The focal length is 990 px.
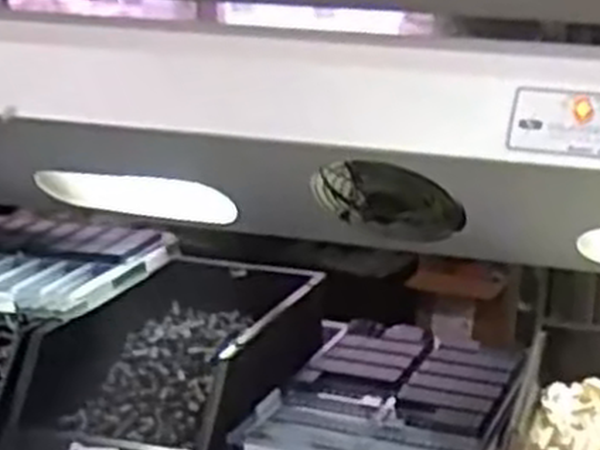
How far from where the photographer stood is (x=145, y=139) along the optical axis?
76.3cm

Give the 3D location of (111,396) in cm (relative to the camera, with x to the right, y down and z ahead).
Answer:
(-14.6, 13.6, 80.4)

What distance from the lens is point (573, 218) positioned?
2.247ft

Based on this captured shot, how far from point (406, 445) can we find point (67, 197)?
1.265ft

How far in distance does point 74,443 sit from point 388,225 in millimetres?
277

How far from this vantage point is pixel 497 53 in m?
0.688

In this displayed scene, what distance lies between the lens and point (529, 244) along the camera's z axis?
73.1cm

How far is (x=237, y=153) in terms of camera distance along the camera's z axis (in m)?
0.745

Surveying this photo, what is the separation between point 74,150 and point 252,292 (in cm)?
18.5

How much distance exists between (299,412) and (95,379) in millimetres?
181

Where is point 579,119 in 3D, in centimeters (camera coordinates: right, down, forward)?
(18.4, -7.0, 64.1)

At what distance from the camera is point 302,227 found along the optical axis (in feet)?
2.746

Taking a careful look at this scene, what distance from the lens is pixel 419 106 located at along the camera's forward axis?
0.674 m

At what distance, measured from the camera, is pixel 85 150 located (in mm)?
812

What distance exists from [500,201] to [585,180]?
0.076 meters

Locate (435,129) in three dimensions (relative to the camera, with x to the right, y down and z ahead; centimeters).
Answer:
(9.1, -6.3, 66.1)

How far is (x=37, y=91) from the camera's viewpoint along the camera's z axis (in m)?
0.790
